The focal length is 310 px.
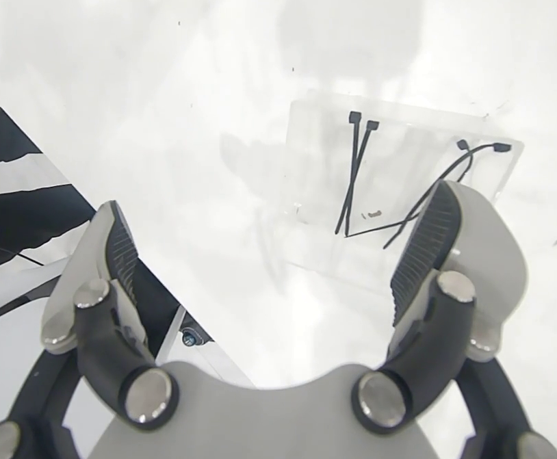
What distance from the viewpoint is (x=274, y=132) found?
0.186 metres

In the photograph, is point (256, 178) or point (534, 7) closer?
point (534, 7)

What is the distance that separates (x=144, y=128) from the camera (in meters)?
0.218

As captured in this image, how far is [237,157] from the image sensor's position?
0.204 m

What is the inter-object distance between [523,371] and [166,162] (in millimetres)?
276

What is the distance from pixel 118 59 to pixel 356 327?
0.262 meters

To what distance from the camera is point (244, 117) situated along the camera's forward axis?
18.7cm

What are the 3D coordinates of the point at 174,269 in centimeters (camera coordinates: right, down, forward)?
(-9.7, 3.4, 28.6)

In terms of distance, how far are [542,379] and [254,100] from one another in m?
0.247

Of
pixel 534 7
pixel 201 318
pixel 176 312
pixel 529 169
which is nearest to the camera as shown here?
pixel 534 7

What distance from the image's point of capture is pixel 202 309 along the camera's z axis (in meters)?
0.300

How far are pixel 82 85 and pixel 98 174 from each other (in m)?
0.075

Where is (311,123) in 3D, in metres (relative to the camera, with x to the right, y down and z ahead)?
(0.019, -0.065, 0.175)

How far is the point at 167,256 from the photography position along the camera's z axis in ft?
0.916

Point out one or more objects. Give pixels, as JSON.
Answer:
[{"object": "black zip ties", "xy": [354, 174]}]

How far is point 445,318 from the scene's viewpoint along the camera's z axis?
7.6cm

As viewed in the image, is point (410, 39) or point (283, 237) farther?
point (283, 237)

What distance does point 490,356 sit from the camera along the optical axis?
8.1 centimetres
